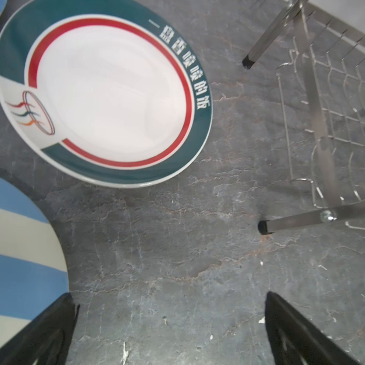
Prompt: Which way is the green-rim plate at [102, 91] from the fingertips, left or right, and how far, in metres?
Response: Left: 0.067 m.

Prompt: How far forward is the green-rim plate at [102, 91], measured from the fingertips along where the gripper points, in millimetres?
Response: About 164 mm.

